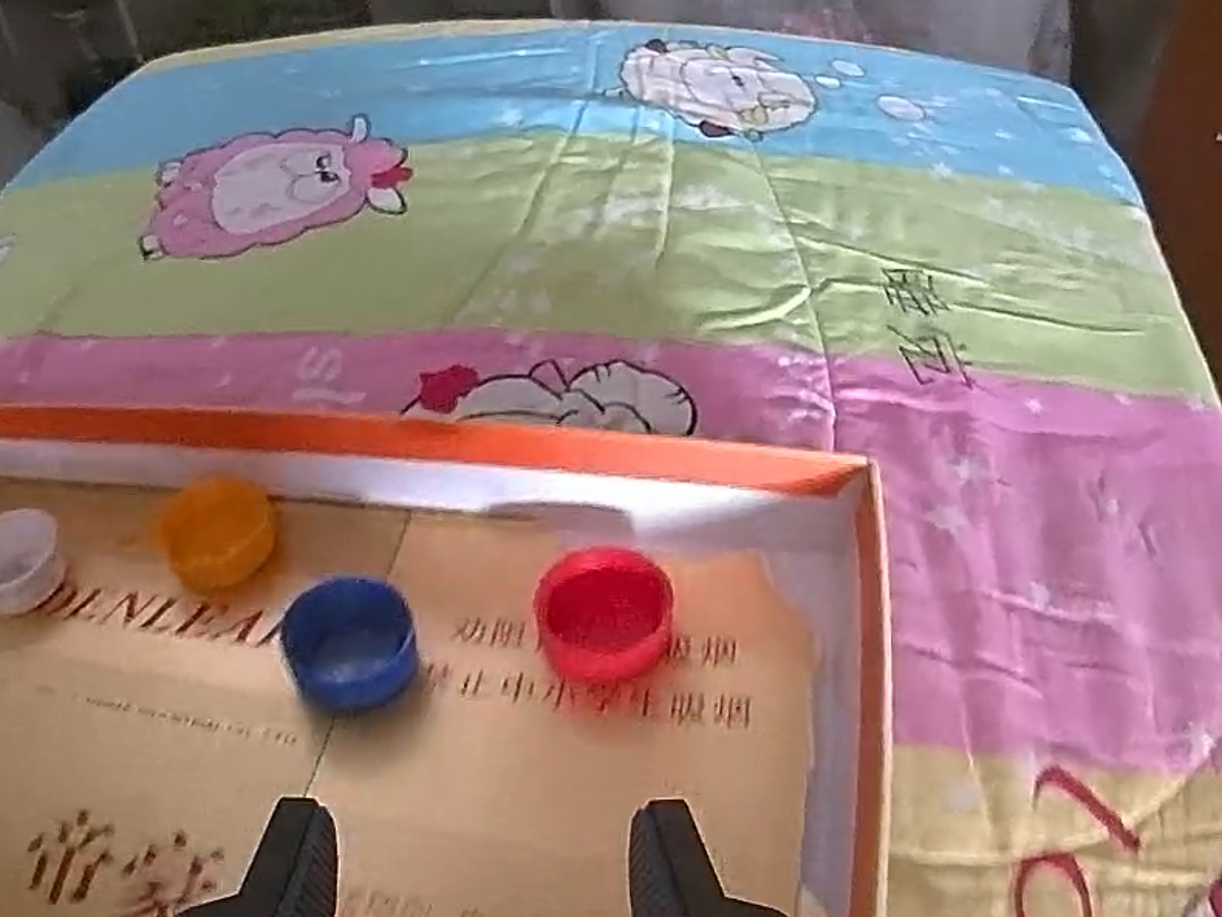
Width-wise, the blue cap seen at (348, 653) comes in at 3 cm.
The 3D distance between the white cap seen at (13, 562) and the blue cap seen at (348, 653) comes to 10 cm.
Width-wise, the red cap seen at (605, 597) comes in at 3 cm.
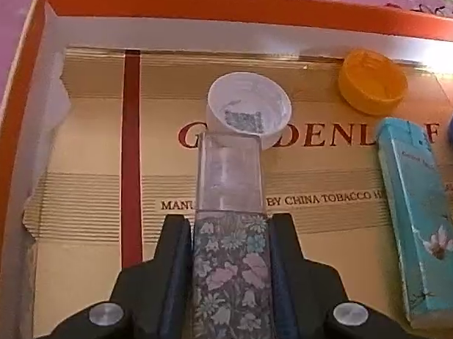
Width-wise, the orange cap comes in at 3 cm.
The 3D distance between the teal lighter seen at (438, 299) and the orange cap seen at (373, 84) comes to 10 cm.
